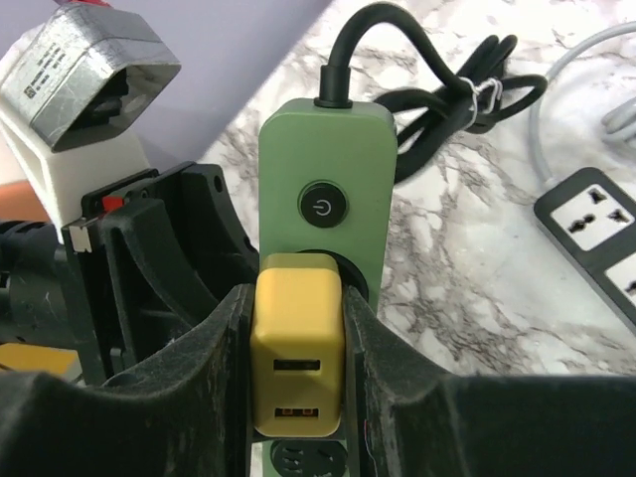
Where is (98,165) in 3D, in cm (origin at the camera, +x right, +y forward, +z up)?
(-8.1, 15.7, 2.7)

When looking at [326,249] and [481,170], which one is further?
[481,170]

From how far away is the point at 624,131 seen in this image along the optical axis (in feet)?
0.91

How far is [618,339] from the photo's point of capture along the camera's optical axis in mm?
274

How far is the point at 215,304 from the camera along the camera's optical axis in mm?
164

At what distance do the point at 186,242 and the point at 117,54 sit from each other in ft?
0.29

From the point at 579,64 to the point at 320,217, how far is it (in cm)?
31.0

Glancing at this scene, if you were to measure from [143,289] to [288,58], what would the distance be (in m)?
0.45

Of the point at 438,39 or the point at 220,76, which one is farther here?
the point at 220,76

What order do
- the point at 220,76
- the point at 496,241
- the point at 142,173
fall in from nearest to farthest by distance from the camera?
1. the point at 142,173
2. the point at 496,241
3. the point at 220,76

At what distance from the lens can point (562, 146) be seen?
0.33m

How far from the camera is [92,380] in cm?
16.2

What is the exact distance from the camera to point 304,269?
5.34 inches

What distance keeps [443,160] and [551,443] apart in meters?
0.37

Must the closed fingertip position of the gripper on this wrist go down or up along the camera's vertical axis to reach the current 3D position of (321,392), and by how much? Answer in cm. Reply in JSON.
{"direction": "down", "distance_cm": 2.2}

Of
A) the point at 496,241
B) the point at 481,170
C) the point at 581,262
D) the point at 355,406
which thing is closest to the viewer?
the point at 355,406

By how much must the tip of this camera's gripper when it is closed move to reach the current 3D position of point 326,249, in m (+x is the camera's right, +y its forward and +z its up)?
(0.009, 0.002, 0.016)

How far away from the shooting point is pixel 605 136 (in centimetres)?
29.0

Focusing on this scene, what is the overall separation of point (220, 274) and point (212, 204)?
0.03 meters

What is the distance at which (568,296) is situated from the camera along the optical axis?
29.6 cm

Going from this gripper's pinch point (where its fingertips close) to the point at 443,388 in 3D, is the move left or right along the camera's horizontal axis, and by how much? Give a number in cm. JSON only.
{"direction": "right", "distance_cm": 1.8}

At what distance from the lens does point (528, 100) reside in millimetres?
322

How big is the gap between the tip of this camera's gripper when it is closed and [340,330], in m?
0.04

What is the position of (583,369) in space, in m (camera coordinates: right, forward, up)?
(0.173, 0.279, -0.085)

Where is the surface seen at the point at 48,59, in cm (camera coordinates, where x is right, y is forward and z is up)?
(-8.0, 12.7, 5.3)

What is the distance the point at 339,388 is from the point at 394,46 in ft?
1.35
